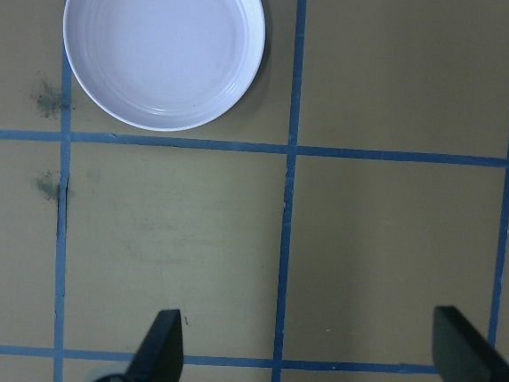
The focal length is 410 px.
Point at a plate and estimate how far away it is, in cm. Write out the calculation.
Pixel: (165, 29)
Edge pixels: (64, 42), (263, 42)
Apparent size = 263 - 64 = 199 px
Real size ≈ 19.5 cm
Distance from the camera = focal length × real size / apparent size = 410 × 19.5 / 199 = 40.2 cm
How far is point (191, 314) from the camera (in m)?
0.449
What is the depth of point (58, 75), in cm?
42.9
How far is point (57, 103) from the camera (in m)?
0.431
